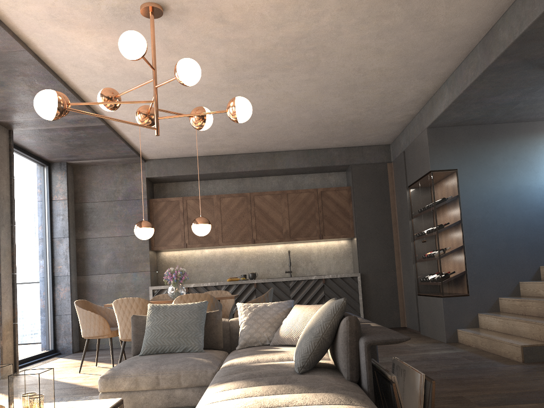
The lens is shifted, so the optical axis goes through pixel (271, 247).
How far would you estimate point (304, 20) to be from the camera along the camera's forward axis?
391cm

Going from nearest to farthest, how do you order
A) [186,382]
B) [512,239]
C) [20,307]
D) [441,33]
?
[186,382] → [441,33] → [512,239] → [20,307]

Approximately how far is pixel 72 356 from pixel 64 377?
186 cm

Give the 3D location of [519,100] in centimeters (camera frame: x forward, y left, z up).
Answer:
(529, -279, 165)

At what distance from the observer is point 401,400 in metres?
2.48

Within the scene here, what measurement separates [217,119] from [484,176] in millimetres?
3518

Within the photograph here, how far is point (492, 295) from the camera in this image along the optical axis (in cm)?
591

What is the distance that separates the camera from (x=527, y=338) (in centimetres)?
475

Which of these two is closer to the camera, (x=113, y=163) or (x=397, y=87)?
(x=397, y=87)

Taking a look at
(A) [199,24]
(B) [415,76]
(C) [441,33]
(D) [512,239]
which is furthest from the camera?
(D) [512,239]

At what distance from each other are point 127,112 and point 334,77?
2.51 metres

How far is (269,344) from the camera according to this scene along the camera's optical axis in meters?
3.88

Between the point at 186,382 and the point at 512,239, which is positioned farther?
the point at 512,239

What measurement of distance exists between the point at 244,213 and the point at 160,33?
4.11 m

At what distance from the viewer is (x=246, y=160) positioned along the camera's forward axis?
778 cm

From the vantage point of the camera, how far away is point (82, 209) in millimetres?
7716

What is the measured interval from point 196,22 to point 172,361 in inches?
107

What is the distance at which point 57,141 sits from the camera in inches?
253

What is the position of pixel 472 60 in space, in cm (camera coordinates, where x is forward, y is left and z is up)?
(465, -199, 185)

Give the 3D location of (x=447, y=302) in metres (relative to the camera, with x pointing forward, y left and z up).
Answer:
(5.90, -2.20, -0.69)

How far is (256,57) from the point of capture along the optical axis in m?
4.50

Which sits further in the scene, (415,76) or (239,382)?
(415,76)

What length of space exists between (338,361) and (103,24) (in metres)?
3.20
